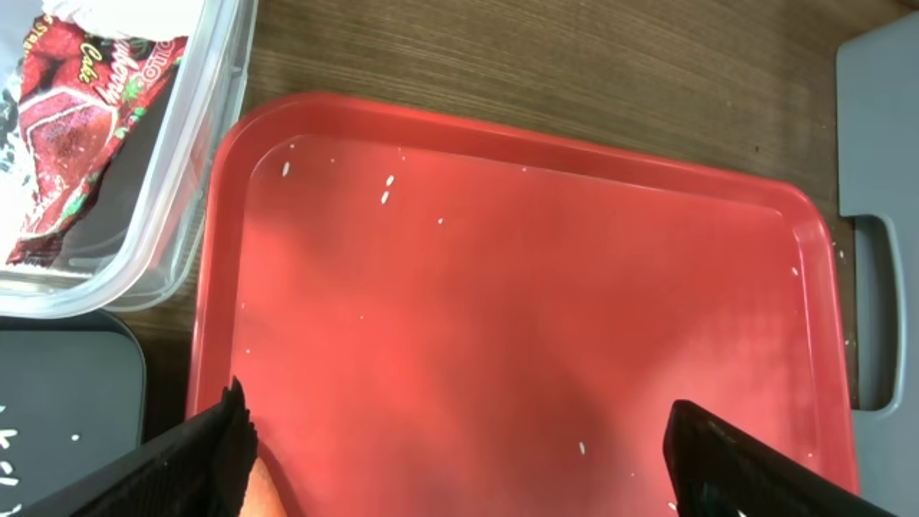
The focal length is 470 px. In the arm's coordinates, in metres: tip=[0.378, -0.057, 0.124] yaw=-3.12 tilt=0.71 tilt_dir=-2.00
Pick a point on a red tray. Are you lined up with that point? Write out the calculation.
Red tray: at (464, 323)
Where the gripper would land, going straight down: (356, 376)
Error right in the picture ≈ 0.055 m
Error up in the picture ≈ 0.026 m
Picture right, in the arm's axes = (cos(yaw), sin(yaw)) = (cos(-3.12), sin(-3.12)) = (-1.000, -0.022)
Picture up, in the arm's axes = (-sin(yaw), cos(yaw)) = (0.022, -1.000)
Move = error right * picture right + error up * picture up = 0.055 * (-1.000, -0.022) + 0.026 * (0.022, -1.000) = (-0.054, -0.027) m
New position = tip + move = (0.378, -0.057) + (-0.054, -0.027) = (0.324, -0.084) m
Length of the move = sqrt((-0.054)^2 + (-0.027)^2) = 0.060 m
Lined up (within 0.02 m)? 0.060 >= 0.02, so no
